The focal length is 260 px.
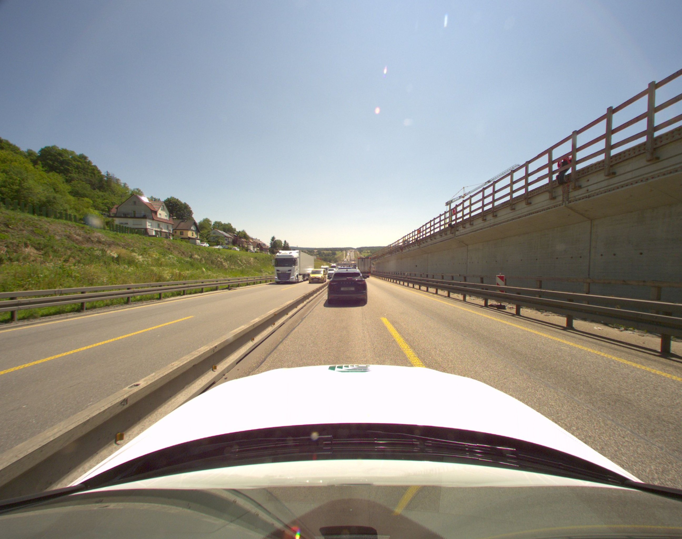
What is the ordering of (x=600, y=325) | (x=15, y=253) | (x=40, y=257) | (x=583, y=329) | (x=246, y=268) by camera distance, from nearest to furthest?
(x=583, y=329)
(x=600, y=325)
(x=15, y=253)
(x=40, y=257)
(x=246, y=268)

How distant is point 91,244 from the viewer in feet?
66.9

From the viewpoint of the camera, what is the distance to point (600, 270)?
31.0ft

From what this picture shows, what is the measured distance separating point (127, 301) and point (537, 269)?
19.6m

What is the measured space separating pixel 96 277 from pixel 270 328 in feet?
43.7

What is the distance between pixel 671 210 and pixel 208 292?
71.6 ft

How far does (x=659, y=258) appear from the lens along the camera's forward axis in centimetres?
764

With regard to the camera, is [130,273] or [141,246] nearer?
[130,273]

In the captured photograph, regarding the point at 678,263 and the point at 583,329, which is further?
the point at 678,263

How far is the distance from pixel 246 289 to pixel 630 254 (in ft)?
71.0

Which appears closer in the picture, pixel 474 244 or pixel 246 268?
pixel 474 244

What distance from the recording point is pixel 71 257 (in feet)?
54.8

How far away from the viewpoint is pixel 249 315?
8.86m

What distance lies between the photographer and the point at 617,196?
812 cm

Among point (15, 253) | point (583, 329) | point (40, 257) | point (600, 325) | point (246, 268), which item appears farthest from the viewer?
point (246, 268)

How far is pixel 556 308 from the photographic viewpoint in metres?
6.71

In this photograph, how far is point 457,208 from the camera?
1932 cm

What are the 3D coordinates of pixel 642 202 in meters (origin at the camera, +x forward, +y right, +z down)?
(7.83, 9.11, -1.99)

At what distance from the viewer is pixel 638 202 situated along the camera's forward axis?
7.92m

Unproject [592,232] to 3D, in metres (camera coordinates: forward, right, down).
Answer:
(9.76, 9.43, -1.34)

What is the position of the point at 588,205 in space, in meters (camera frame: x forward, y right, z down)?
(9.17, 8.71, -2.20)

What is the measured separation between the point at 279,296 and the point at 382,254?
161 ft

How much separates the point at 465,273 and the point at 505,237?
10.5ft
